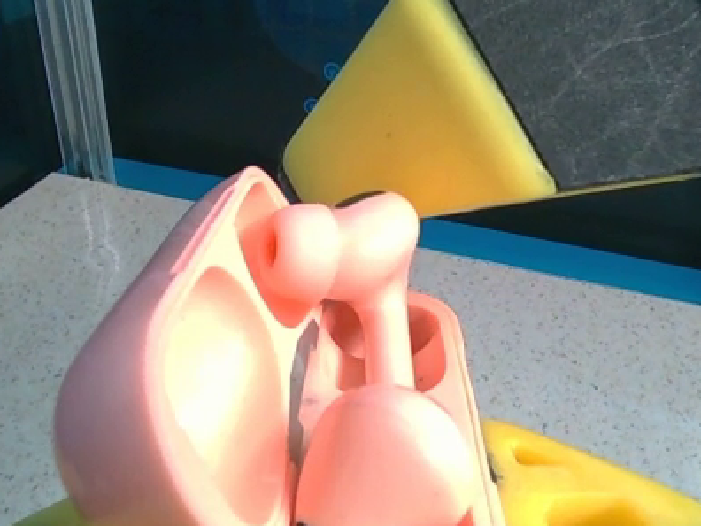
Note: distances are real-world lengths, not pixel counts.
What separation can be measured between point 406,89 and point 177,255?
0.041 m

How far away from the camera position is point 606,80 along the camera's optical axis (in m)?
0.088

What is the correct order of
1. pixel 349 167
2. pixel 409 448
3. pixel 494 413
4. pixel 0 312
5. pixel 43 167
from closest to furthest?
pixel 409 448 < pixel 349 167 < pixel 494 413 < pixel 0 312 < pixel 43 167

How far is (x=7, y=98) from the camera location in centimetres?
64.3

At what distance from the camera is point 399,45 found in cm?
9.0

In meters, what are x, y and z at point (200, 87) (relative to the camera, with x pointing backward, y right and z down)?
(-0.688, -0.150, -0.177)

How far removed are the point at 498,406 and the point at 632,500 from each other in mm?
419

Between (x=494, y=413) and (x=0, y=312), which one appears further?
(x=0, y=312)

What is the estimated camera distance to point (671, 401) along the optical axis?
0.489 m

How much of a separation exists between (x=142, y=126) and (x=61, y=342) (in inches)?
11.88

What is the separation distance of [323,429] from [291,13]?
602 millimetres

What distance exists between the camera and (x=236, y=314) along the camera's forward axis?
0.071 m

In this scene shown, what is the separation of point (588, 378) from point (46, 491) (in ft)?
1.197

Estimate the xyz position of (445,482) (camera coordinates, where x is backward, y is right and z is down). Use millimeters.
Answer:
(-63, 9, 20)

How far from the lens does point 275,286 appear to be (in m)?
0.077

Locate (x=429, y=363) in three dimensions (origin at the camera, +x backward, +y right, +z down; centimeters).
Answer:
(-8.8, 1.0, 1.3)

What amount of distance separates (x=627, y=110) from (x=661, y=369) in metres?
0.481

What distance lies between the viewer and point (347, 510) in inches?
2.54

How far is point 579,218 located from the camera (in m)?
0.645

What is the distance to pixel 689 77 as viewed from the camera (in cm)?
8.8

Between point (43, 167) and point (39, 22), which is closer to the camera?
point (39, 22)

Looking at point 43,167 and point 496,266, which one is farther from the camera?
point 43,167

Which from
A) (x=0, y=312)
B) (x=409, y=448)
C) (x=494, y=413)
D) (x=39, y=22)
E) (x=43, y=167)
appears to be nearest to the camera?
(x=409, y=448)
